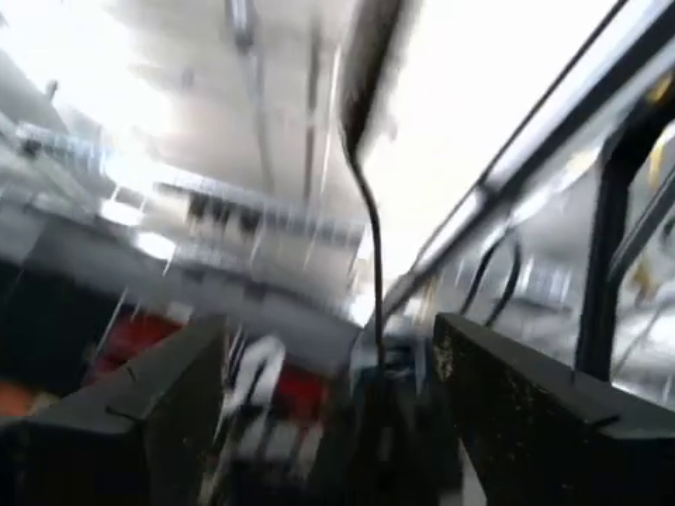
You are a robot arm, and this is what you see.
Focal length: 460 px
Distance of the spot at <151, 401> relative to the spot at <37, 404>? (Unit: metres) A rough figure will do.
About 3.44 metres
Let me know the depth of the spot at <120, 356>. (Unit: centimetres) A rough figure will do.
About 425 centimetres
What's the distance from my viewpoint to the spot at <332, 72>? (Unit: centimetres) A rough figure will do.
About 275 centimetres
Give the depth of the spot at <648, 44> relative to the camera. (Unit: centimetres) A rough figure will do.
About 115 centimetres
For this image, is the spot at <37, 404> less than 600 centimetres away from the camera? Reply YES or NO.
YES
